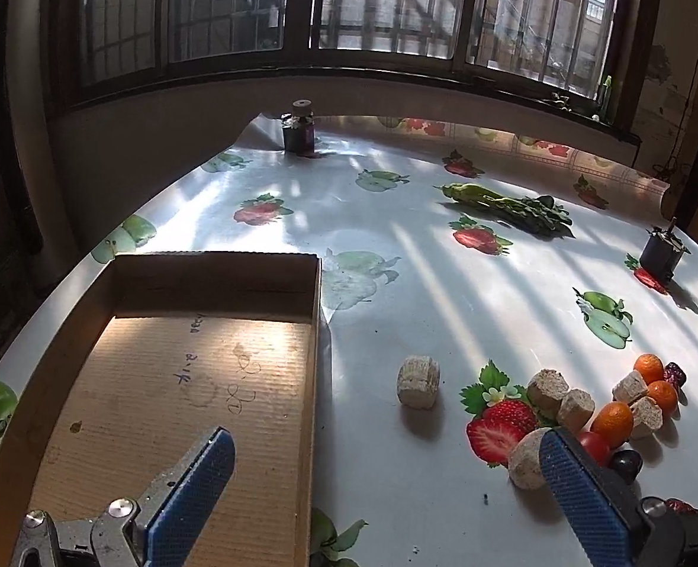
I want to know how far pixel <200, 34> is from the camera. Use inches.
50.4 inches
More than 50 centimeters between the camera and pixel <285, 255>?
no
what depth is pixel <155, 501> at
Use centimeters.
6.8 centimeters
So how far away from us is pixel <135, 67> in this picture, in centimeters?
133.3 centimeters
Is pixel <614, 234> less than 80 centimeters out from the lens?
yes
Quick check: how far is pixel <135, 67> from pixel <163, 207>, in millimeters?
1571 millimeters
